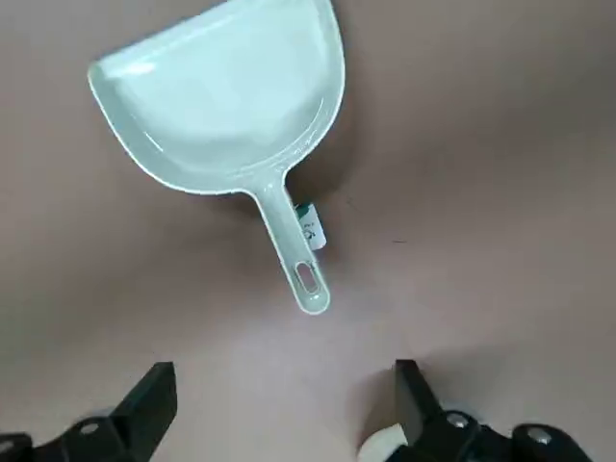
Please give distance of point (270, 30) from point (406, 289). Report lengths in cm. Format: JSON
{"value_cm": 30.6}
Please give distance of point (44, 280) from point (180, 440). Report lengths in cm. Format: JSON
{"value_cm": 25.3}
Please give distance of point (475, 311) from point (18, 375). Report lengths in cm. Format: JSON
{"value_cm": 54.3}
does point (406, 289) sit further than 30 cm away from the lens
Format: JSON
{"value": true}
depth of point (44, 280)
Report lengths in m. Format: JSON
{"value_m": 0.409}
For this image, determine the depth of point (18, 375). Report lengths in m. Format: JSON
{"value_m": 0.436}
